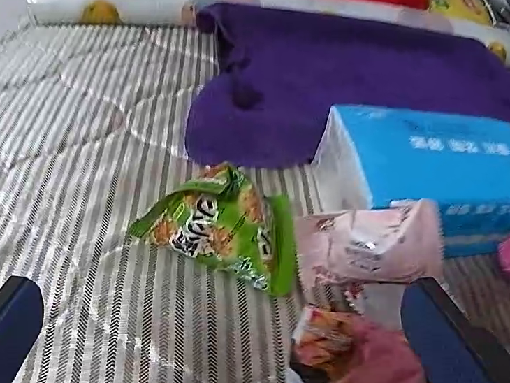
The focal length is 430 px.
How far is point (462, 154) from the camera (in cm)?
23.4
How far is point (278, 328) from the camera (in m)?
0.207
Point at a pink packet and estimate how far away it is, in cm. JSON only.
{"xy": [368, 244], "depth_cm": 18.4}
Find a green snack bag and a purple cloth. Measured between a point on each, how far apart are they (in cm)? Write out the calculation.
Green snack bag: at (213, 219), depth ≈ 21.3 cm
Purple cloth: at (286, 64), depth ≈ 40.6 cm
Difference across the image ≈ 13.8 cm
Depth difference = 40.6 - 21.3 = 19.3 cm
Straight-line distance = √(difference across the image² + depth difference²) = √(13.8² + 19.3²) = 23.7 cm
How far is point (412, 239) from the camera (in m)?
0.179
